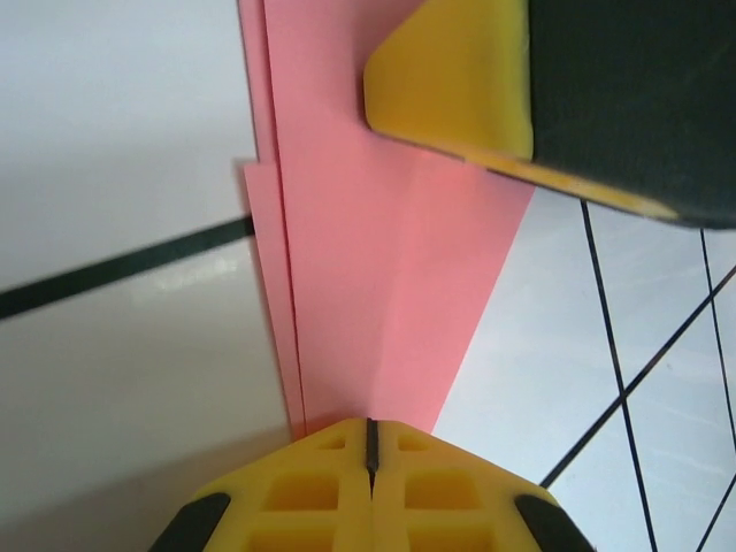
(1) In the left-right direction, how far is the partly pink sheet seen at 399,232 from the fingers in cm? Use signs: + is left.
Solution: -0.6
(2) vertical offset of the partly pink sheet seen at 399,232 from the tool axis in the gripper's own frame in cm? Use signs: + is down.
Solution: -3.5
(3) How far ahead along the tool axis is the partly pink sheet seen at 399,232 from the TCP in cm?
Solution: 3.0
